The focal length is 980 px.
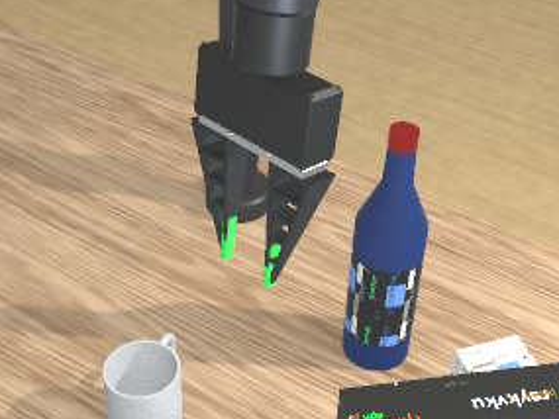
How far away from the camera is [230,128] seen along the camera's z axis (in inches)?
24.21

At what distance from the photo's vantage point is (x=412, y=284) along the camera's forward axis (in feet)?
3.353

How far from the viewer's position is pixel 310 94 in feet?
1.837

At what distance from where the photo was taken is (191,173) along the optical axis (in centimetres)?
136.0

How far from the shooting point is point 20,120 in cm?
144.4

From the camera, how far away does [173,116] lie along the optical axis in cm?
146.6

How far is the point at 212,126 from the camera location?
2.075 ft

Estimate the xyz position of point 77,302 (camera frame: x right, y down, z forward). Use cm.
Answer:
(-23.7, 10.9, 116.1)

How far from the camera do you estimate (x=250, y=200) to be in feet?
4.141

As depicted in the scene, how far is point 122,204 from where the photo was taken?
1.303m

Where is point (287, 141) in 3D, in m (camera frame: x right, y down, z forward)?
(0.005, -0.040, 0.582)

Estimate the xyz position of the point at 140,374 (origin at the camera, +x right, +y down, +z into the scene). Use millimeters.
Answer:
(-146, 174, 1042)

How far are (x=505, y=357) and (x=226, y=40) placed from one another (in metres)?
0.558
